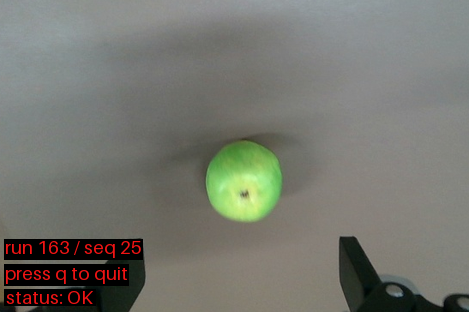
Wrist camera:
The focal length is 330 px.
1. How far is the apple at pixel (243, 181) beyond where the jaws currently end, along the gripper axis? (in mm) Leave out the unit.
150
